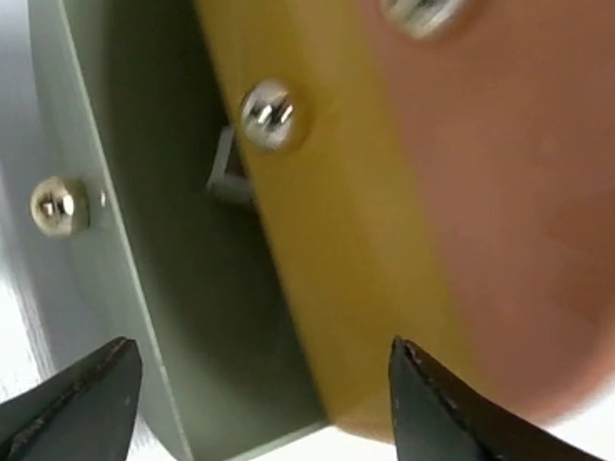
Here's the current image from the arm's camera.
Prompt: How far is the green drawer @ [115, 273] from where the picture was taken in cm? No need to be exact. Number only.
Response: 23

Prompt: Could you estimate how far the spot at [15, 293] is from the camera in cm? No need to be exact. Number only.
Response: 28

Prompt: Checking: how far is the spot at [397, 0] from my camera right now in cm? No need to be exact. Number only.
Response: 15

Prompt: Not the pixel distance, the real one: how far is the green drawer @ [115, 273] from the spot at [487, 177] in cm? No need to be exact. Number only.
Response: 13

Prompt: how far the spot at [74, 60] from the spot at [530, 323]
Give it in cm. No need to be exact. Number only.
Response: 17

